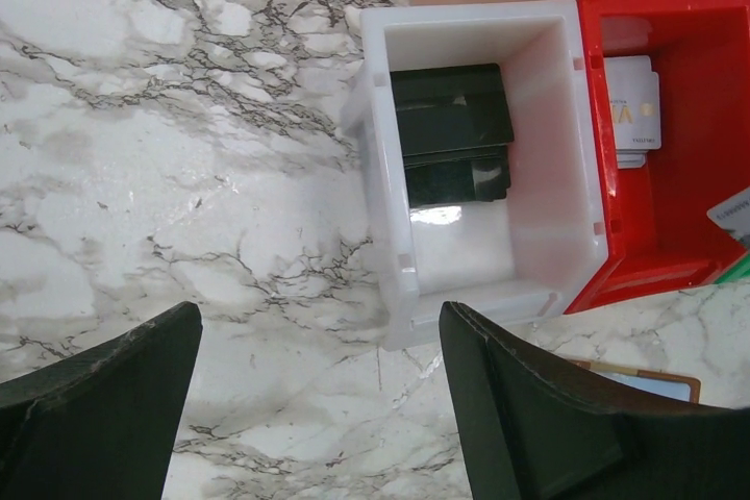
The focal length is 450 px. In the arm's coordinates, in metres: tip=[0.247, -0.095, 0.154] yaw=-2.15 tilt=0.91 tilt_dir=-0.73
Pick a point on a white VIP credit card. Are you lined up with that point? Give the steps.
White VIP credit card: pixel (746, 214)
Spot straight below the gripper: (288, 290)
Offset right in the image ≈ 0.213 m
Offset up in the image ≈ 0.040 m
Image right, in the arm's axes = (cos(yaw), sin(yaw)) = (cos(-2.15), sin(-2.15)) = (-0.547, -0.837)
Image up, in the arm's axes = (-sin(yaw), cos(yaw)) = (0.837, -0.547)
Move = offset right × image right + offset up × image up = 0.213 × (-0.547, -0.837) + 0.040 × (0.837, -0.547) = (-0.083, -0.200) m
New position = tip + move = (0.247, -0.095) + (-0.083, -0.200) = (0.164, -0.295) m
Length of the move = √((-0.083)² + (-0.200)²) = 0.217 m
Lined up (within 0.02 m)? 0.217 ≥ 0.02, so no
